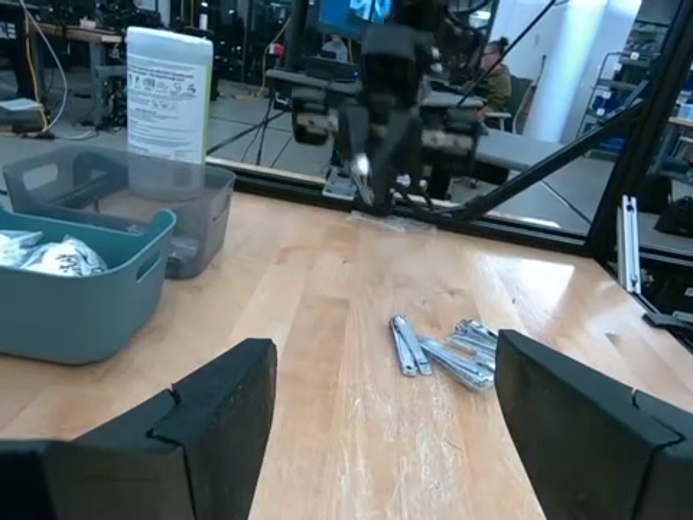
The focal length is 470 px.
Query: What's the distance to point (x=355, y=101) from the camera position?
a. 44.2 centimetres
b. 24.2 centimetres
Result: a
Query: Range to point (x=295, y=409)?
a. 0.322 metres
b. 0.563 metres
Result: a
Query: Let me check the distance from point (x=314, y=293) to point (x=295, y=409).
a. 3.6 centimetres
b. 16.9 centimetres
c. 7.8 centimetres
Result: b
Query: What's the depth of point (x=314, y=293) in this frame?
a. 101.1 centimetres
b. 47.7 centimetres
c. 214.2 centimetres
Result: b
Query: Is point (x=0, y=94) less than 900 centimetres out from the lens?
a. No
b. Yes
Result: b
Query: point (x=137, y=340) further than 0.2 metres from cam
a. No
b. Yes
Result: b
